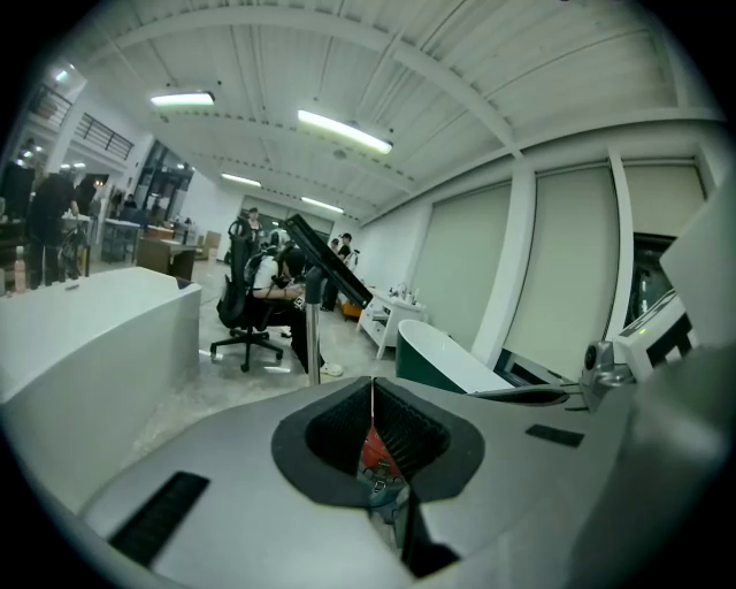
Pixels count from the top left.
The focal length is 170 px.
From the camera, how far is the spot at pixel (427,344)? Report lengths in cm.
The distance between the lens and the spot at pixel (427,344) is 158.8cm.
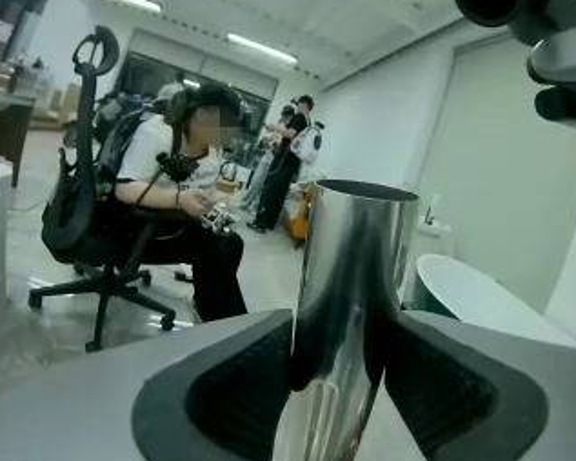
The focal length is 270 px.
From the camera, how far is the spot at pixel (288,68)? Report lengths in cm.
The distance between the lens and the spot at pixel (288,68) is 453.2cm.
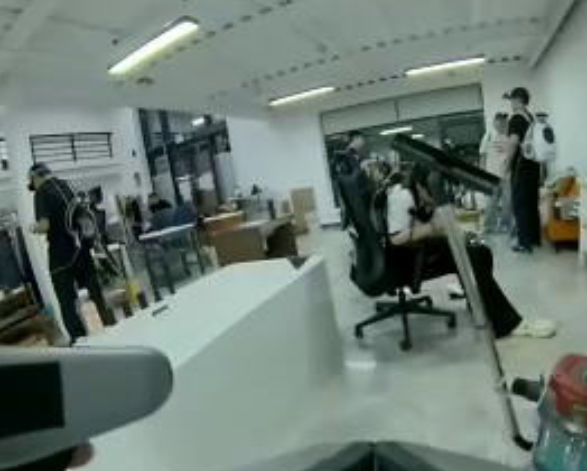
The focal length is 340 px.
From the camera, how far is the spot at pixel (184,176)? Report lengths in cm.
The distance between the lens and the spot at pixel (184,176) is 553.9cm.
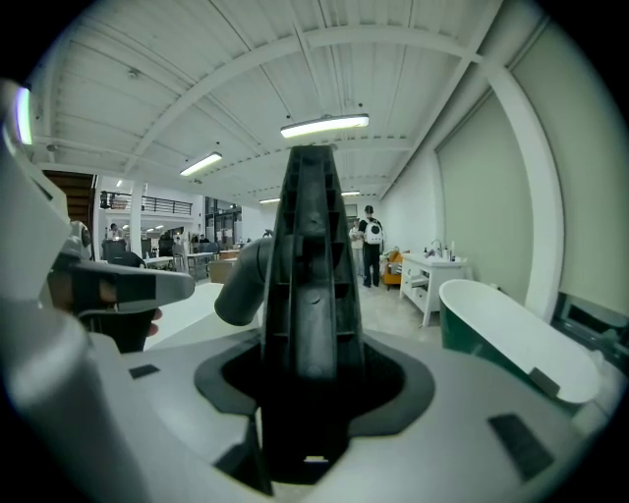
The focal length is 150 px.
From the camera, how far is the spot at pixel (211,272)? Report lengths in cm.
The distance between the lens and the spot at pixel (211,272) is 213.0cm.
